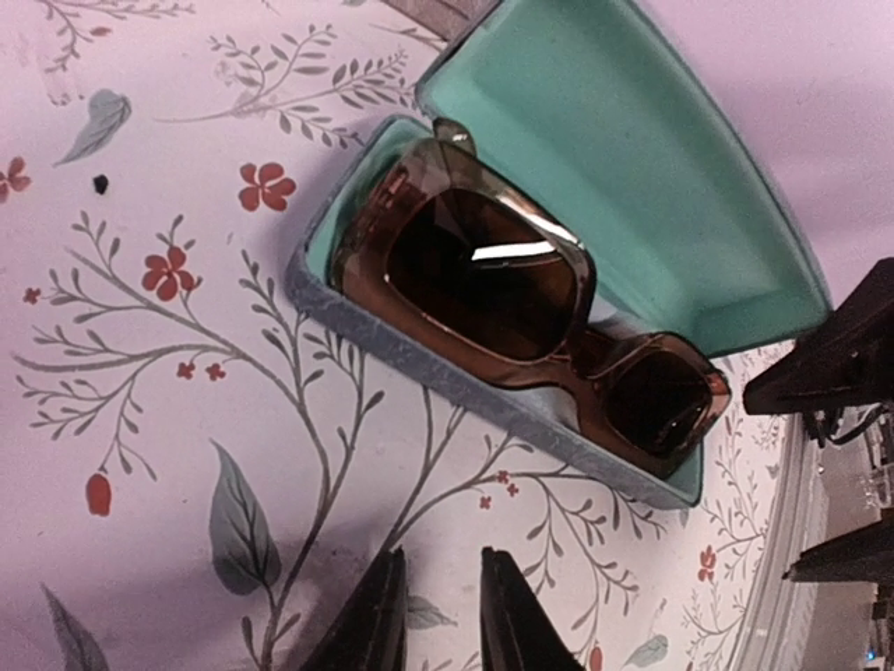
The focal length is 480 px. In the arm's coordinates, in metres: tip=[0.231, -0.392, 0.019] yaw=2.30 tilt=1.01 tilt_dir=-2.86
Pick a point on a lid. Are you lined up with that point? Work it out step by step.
Lid: pixel (579, 104)
Spot straight below the gripper: (411, 565)
Error right in the image: about 0.018 m
Error up in the image: about 0.114 m
Image right, in the arm's axes = (cos(yaw), sin(yaw)) = (cos(2.30), sin(2.30)) = (-0.666, 0.746)
Image up, in the arm's axes = (-sin(yaw), cos(yaw)) = (-0.746, -0.666)
Move = error right * image right + error up * image up = 0.018 * (-0.666, 0.746) + 0.114 * (-0.746, -0.666) = (-0.097, -0.062) m
Goal = tip + move = (0.231, -0.392) + (-0.097, -0.062) = (0.134, -0.454) m
Distance to move = sqrt((-0.097)^2 + (-0.062)^2) = 0.115 m
Lined up (within 0.02 m)? 0.115 >= 0.02, so no
